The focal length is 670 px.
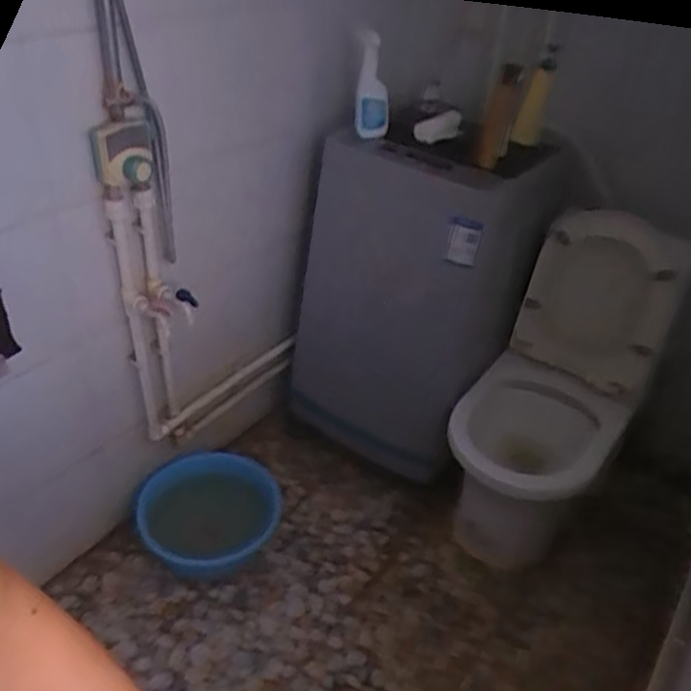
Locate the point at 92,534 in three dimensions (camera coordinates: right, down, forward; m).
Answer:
(-0.688, 0.512, 1.815)

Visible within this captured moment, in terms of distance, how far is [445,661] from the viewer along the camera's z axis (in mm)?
1607

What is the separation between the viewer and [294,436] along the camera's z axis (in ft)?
6.81

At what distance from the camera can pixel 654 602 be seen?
71.47 inches

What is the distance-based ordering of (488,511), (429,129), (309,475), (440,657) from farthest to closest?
(309,475) → (488,511) → (440,657) → (429,129)

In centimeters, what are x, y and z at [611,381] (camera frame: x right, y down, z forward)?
(69.0, 9.4, 173.5)

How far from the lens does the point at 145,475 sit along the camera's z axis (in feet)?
6.07

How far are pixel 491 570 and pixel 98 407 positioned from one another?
111.1cm

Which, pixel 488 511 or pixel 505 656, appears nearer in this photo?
pixel 505 656

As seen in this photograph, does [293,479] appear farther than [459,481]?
Yes

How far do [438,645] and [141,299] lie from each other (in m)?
1.09

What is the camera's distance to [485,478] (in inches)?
60.49

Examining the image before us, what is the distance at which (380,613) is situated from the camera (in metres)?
1.75

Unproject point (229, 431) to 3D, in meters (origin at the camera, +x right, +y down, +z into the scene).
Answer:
(-0.361, 0.268, 2.073)

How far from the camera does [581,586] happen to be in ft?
6.17

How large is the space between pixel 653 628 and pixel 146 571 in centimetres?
135.2

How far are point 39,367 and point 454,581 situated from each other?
119.5cm

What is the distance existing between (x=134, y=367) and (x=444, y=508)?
92.1 centimetres

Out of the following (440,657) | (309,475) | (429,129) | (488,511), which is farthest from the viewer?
(309,475)

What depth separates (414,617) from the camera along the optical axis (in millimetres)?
1751

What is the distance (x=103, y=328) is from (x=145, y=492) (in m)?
0.46

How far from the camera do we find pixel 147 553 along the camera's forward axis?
71.76 inches

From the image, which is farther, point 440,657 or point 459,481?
point 459,481
